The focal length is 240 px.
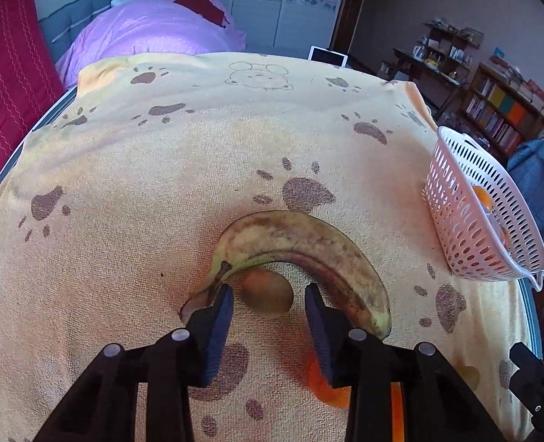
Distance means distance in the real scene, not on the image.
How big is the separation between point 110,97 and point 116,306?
0.987 ft

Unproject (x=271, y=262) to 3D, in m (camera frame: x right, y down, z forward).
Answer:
(0.000, 0.027, 0.151)

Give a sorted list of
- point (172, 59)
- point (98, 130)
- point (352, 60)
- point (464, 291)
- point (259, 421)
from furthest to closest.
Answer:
point (352, 60) > point (172, 59) > point (98, 130) > point (464, 291) > point (259, 421)

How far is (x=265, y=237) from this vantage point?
135 mm

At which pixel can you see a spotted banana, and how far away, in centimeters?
[302, 245], 13.4 centimeters

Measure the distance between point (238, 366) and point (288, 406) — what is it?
0.04 m

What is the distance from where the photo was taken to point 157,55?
1.018 ft

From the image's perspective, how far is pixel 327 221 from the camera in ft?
0.58

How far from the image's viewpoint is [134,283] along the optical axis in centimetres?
12.5

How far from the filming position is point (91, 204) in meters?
0.15

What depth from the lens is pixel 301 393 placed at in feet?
0.34

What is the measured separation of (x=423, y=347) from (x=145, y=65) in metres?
0.47

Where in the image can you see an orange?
(333, 391)

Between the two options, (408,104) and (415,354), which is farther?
(408,104)

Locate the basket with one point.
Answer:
[475, 222]

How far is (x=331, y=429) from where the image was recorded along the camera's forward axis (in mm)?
92

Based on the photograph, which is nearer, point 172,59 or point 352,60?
point 172,59

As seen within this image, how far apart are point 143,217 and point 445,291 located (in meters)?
0.25

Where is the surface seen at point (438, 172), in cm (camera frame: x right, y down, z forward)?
(15.2, -4.6, 17.5)

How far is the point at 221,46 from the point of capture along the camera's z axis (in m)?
0.87

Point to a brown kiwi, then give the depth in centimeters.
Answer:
(267, 293), 12.7 centimeters
